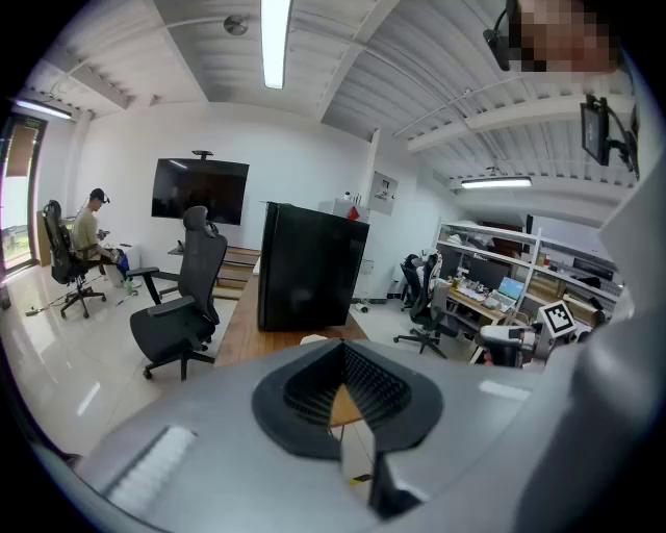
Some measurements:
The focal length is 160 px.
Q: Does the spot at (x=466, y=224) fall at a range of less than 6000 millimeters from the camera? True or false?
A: true
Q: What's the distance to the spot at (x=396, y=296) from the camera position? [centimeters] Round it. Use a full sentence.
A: The spot at (x=396, y=296) has a depth from the camera of 298 centimeters.
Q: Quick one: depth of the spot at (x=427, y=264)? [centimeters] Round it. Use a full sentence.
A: In this image, the depth of the spot at (x=427, y=264) is roughly 153 centimeters.
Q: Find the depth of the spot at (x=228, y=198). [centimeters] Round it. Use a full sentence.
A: From the viewpoint of this photo, the spot at (x=228, y=198) is 147 centimeters away.
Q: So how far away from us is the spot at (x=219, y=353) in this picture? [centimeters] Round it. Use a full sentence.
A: From where the picture was taken, the spot at (x=219, y=353) is about 40 centimeters away.
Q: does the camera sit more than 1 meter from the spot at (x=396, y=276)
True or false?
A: true
